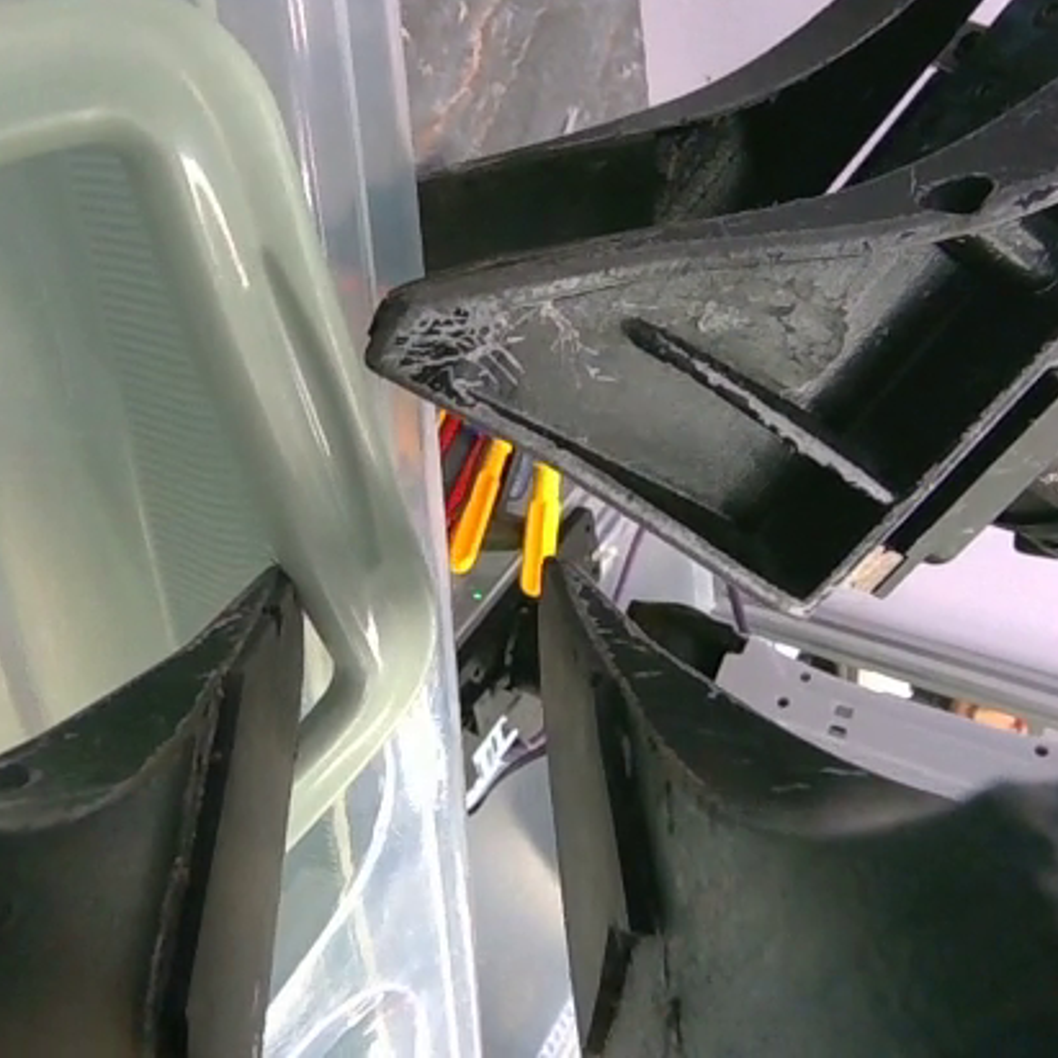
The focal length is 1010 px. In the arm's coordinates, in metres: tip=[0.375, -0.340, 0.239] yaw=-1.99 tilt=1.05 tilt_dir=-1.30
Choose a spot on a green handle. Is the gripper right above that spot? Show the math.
Green handle: at (176, 106)
Going straight down, the gripper lands at: (368, 560)
Offset right in the image ~ -0.024 m
Offset up in the image ~ 0.066 m
Image right, in the arm's axes = (cos(yaw), sin(yaw)) = (cos(-1.99), sin(-1.99)) = (-0.407, -0.913)
Image up, in the arm's axes = (-sin(yaw), cos(yaw)) = (0.913, -0.407)
Move = offset right * image right + offset up * image up = -0.024 * (-0.407, -0.913) + 0.066 * (0.913, -0.407) = (0.070, -0.005) m
Target = tip + move = (0.375, -0.340) + (0.070, -0.005) = (0.445, -0.345) m
Distance to move = sqrt(0.070**2 + (-0.005)**2) = 0.070 m
Lined up (within 0.02 m)? 0.070 >= 0.02, so no
